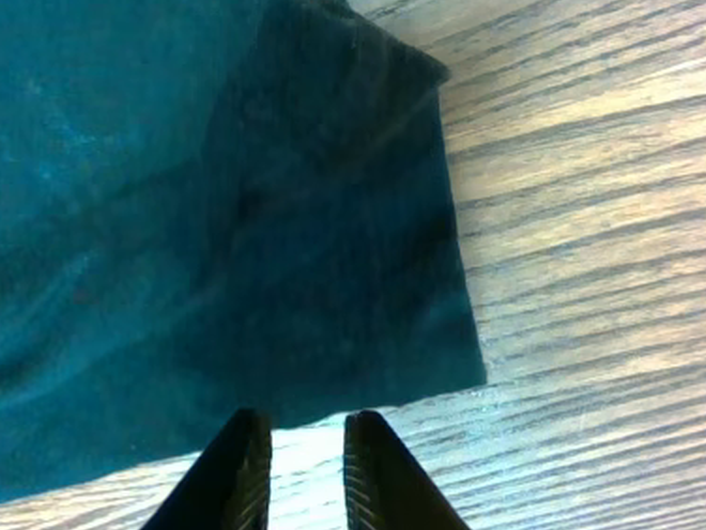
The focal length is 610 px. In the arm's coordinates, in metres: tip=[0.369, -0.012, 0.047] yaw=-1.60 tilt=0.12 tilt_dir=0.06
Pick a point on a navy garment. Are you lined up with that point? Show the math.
Navy garment: at (81, 215)
Where the gripper would land: (307, 296)
Gap right in the image ≈ -0.053 m
Gap up in the image ≈ 0.019 m
Image right, in the arm's axes = (cos(yaw), sin(yaw)) = (cos(-1.60), sin(-1.60)) = (-0.029, -1.000)
Image up, in the arm's axes = (-sin(yaw), cos(yaw)) = (1.000, -0.029)
Move = gap right * image right + gap up * image up = -0.053 * (-0.029, -1.000) + 0.019 * (1.000, -0.029) = (0.021, 0.052) m
Target = tip + move = (0.369, -0.012) + (0.021, 0.052) = (0.390, 0.040) m
Length of the move = sqrt(0.021^2 + 0.052^2) = 0.056 m
Lined up (within 0.02 m)? 0.056 >= 0.02, so no
